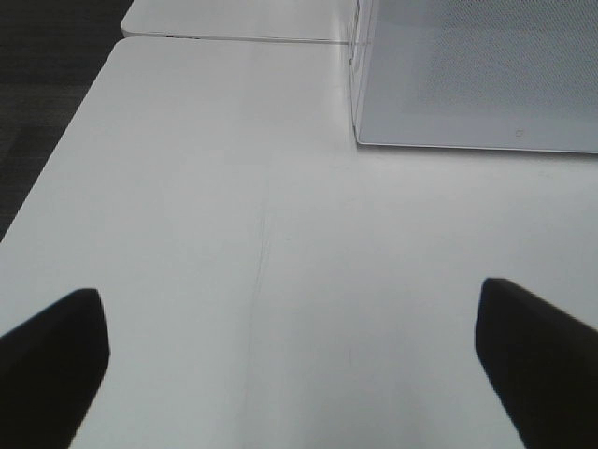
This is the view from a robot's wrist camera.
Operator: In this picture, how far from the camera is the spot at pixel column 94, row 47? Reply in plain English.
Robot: From the viewpoint of this photo, the spot at pixel column 94, row 47 is 2495 mm away.
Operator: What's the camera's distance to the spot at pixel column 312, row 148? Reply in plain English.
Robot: The spot at pixel column 312, row 148 appears at a camera distance of 561 mm.
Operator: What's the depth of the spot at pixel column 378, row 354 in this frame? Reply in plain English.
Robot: The depth of the spot at pixel column 378, row 354 is 382 mm.
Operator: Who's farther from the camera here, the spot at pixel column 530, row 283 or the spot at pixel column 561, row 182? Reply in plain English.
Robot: Of the spot at pixel column 530, row 283 and the spot at pixel column 561, row 182, the one with the larger depth is the spot at pixel column 561, row 182.
